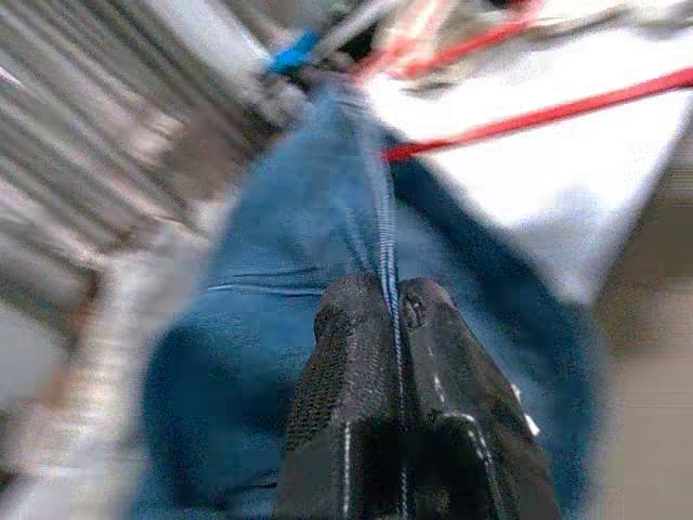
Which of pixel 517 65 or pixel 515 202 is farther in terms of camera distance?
pixel 517 65

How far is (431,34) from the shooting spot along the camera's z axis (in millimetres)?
579

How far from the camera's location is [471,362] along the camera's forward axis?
66mm

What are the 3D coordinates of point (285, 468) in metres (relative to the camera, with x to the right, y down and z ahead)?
(-0.009, 0.028, 0.059)

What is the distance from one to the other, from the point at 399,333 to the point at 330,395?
19 millimetres

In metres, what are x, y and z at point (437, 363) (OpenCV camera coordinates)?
(0.013, 0.015, 0.064)

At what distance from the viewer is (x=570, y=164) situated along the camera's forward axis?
1.059ft

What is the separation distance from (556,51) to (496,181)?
182 mm

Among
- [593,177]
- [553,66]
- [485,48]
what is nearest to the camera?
[593,177]

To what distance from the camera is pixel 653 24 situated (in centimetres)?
35.1

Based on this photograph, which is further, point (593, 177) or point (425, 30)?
point (425, 30)

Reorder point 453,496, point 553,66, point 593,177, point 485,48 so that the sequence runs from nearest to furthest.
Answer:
1. point 453,496
2. point 593,177
3. point 553,66
4. point 485,48

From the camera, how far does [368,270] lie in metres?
0.098

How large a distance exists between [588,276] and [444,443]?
0.231 metres

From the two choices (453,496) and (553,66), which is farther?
(553,66)

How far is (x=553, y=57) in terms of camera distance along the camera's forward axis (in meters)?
0.438

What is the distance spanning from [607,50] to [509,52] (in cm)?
15.4

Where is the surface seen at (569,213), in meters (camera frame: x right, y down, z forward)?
(0.146, -0.030, 0.295)

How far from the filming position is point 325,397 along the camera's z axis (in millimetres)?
62

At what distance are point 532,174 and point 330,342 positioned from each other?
32.0 cm

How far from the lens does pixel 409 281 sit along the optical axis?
0.085 m

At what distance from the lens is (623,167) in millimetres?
288

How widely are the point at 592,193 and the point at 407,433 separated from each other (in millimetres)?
285
